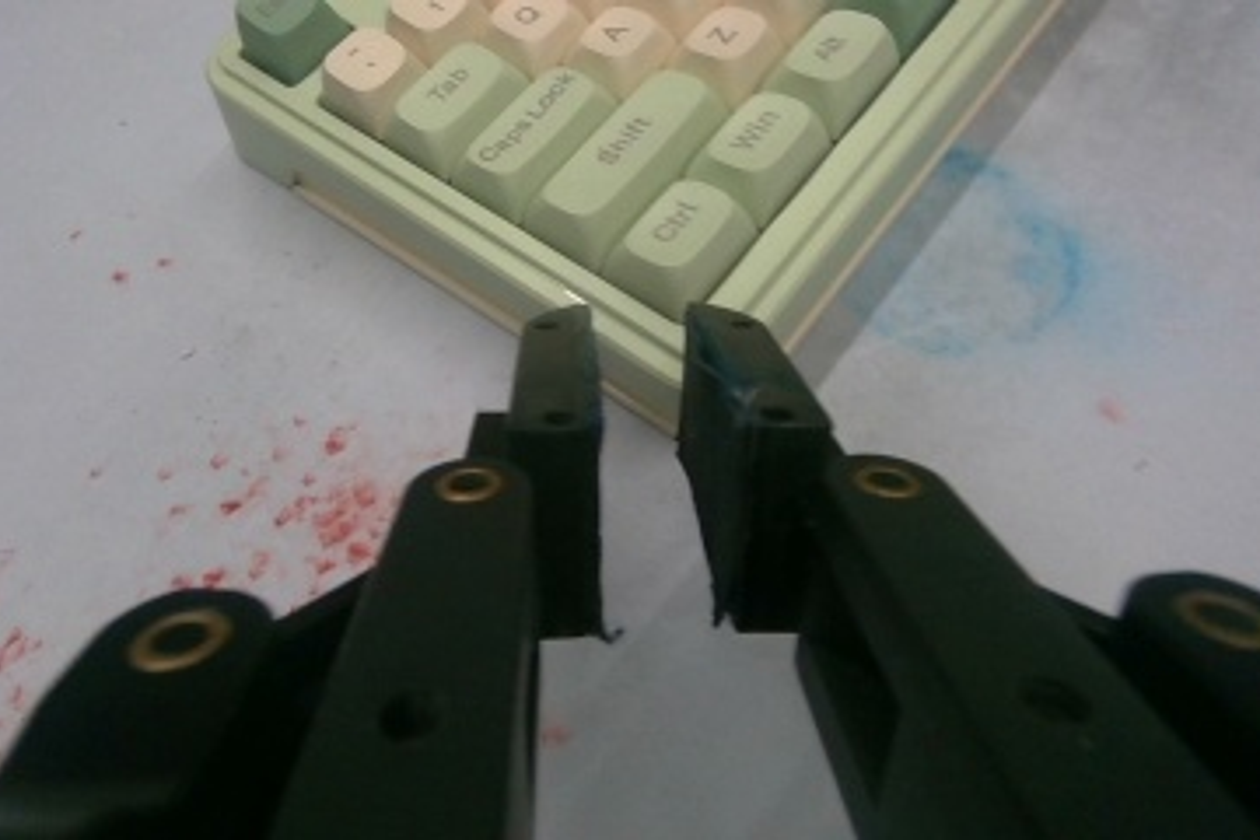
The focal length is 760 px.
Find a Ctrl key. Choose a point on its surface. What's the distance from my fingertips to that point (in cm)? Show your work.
Where the fingertips would meet: pixel (632, 387), depth ≈ 10.8 cm
Ctrl key: pixel (680, 246), depth ≈ 12.5 cm
Forward = object depth − fingertip depth = 12.5 − 10.8 = 1.7 cm
Right of the fingertips ≈ 0.9 cm
Down from the fingertips ≈ -2.4 cm
Distance = √(forward² + right² + down²) = √(1.7² + 0.9² + (-2.4)²) = 3.1 cm
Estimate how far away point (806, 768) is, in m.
0.12
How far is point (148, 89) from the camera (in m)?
0.22
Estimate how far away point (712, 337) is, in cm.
10.1
